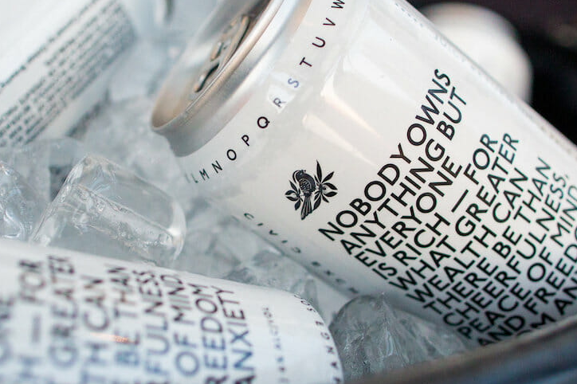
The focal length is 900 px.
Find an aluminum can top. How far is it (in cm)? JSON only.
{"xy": [233, 48], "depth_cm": 20.7}
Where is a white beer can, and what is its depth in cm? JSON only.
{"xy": [393, 157], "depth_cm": 19.9}
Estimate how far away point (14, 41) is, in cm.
23.9
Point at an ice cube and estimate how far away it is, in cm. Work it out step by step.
Location: (113, 215)
Edge pixels: (51, 202), (184, 231)
Size in pixels = √((184 − 51)² + (231 − 202)²) = 136 px
Physical size ≈ 3.4 cm
Distance = focal length × physical size ÷ size in pixels = 900 × 3.4 ÷ 136 = 22.5 cm
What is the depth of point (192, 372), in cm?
17.0
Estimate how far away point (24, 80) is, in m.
0.24
